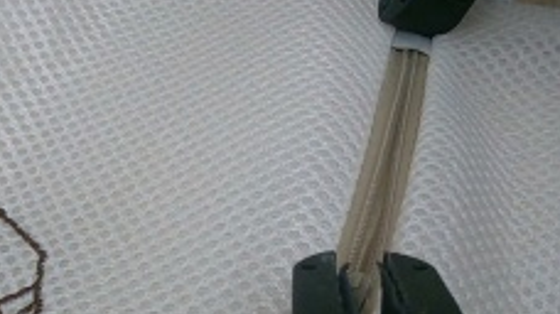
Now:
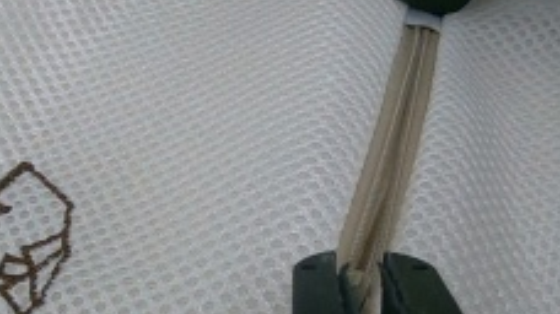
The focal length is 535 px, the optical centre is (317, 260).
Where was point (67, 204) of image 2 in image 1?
[40, 254]
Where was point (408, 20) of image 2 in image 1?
[396, 44]
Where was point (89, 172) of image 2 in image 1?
[63, 218]
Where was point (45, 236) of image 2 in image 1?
[16, 289]
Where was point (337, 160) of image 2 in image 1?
[323, 199]
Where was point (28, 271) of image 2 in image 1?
out of view
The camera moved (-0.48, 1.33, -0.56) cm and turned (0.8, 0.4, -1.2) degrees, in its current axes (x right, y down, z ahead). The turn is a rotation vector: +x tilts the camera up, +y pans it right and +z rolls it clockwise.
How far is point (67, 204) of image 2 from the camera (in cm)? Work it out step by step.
In image 1: (40, 254)
Lens distortion: small
Without the rotation = (40, 254) rotated by (-0.8, -0.4, 1.2) degrees = (35, 256)
Parallax in y = 256 - 204 = 52 px
Pixels from centre = 256 - 260 = -4 px
Depth = (focal length * move down - pixels from centre * move ahead) / parallax = (535 * 1.33 - (-4) * (-0.56)) / 52 = (711.55 - 2.24) / 52 = 709.31 / 52 = 13.6 cm
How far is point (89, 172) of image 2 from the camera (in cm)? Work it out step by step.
In image 1: (63, 218)
Lens distortion: small
Without the rotation = (63, 218) rotated by (-0.8, -0.4, 1.2) degrees = (60, 220)
Parallax in y = 220 - 172 = 48 px
Pixels from centre = 220 - 260 = -40 px
Depth = (focal length * move down - pixels from centre * move ahead) / parallax = (535 * 1.33 - (-40) * (-0.56)) / 48 = (711.55 - 22.4) / 48 = 689.15 / 48 = 14.4 cm
